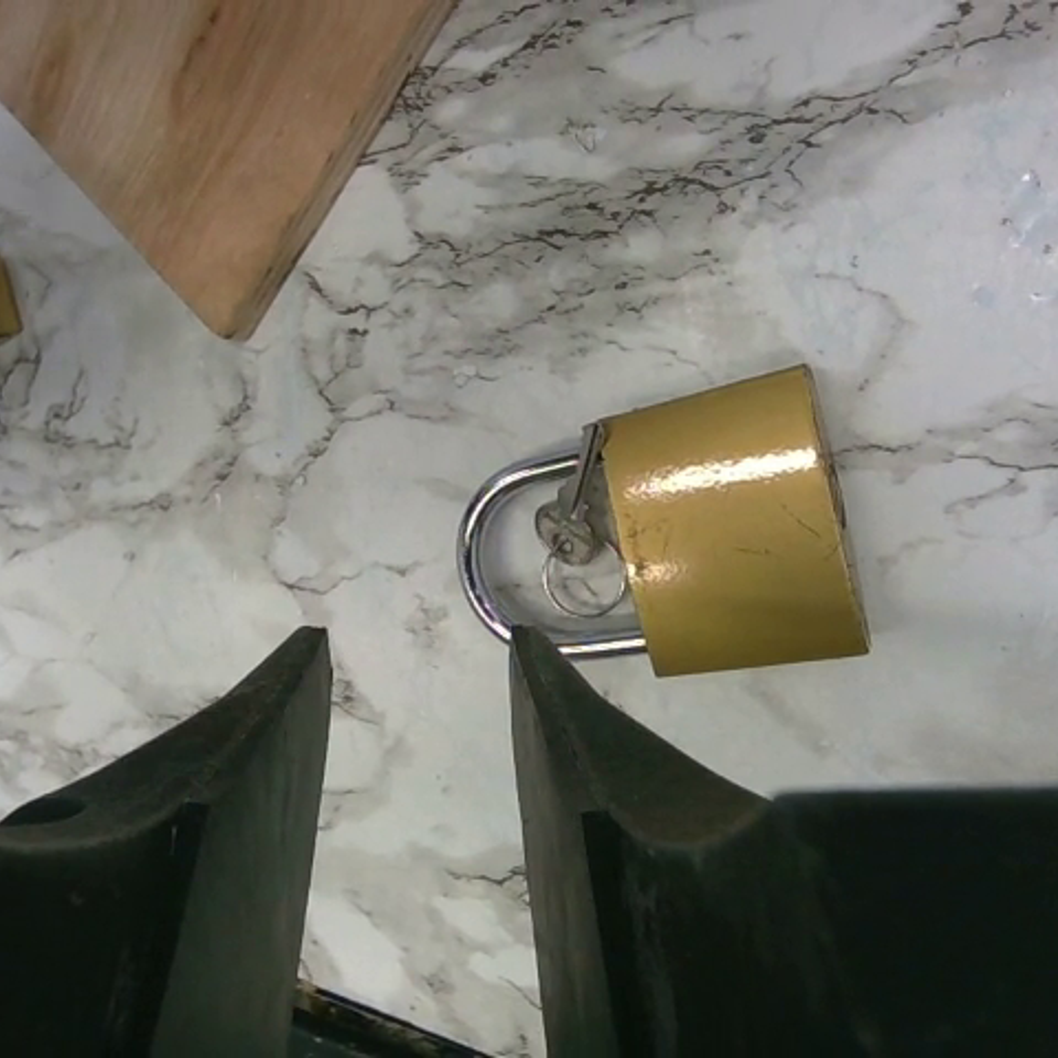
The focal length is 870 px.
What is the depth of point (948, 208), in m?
0.18
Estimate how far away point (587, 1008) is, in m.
0.07
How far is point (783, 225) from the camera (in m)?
0.20
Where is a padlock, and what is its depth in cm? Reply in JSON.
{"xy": [710, 490], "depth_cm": 19.8}
